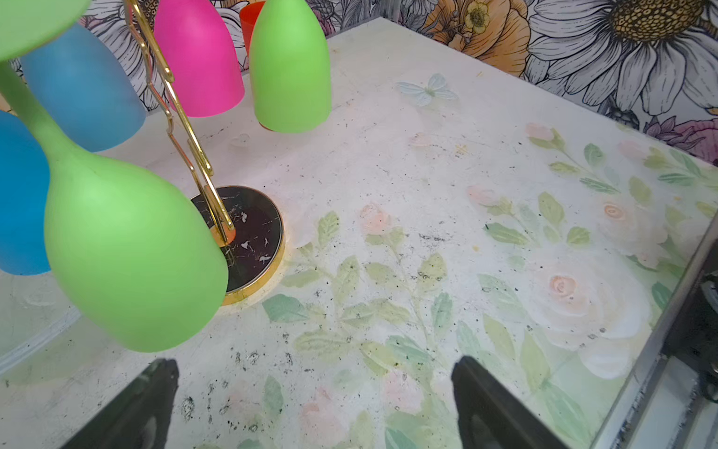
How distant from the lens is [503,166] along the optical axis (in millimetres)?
510

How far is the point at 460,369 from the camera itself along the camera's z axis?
108mm

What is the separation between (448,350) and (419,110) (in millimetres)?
388

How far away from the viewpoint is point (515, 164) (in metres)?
0.51

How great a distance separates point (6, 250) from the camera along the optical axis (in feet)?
0.59

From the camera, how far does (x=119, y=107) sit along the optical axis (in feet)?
0.88

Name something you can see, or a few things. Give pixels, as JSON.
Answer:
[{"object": "green wine glass", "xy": [134, 253]}, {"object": "wine glass rack", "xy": [260, 223]}]

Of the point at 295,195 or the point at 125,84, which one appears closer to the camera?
the point at 125,84

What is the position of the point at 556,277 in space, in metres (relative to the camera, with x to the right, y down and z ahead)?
(0.224, 0.055, 0.410)

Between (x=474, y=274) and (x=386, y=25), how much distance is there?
641 mm

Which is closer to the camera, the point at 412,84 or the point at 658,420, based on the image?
the point at 658,420

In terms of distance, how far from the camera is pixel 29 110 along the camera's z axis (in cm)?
10.0

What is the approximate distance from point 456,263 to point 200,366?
0.999 feet

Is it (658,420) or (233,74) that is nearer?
(233,74)

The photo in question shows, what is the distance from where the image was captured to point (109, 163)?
0.435 ft

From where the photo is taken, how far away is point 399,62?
2.200 ft

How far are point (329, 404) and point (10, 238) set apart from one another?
0.912ft

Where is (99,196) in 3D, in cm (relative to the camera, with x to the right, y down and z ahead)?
(-11.5, -1.2, 12.5)
